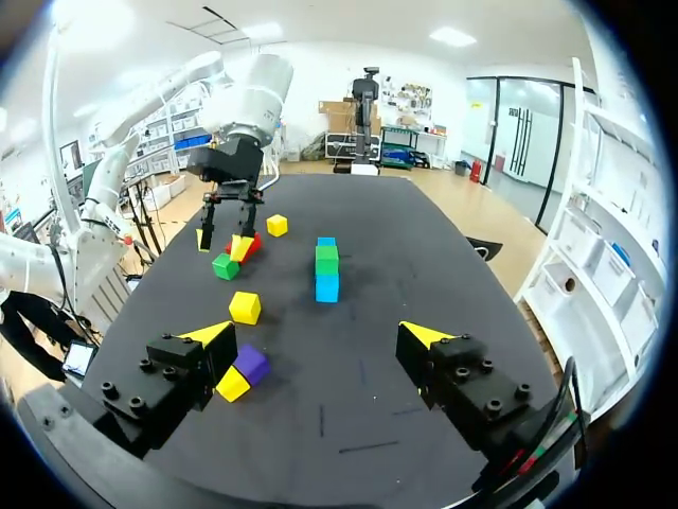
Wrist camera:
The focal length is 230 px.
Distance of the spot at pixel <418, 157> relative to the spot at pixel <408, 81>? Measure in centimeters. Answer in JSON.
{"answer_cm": 168.5}
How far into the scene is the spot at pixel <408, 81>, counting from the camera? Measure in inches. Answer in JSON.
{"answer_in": 133.7}
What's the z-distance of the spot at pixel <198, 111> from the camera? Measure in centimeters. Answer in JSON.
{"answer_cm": 335.1}
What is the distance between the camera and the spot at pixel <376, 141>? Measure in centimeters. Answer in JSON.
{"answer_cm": 353.5}
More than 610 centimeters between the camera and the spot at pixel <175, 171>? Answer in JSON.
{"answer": false}
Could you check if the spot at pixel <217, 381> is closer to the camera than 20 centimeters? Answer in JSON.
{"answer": true}
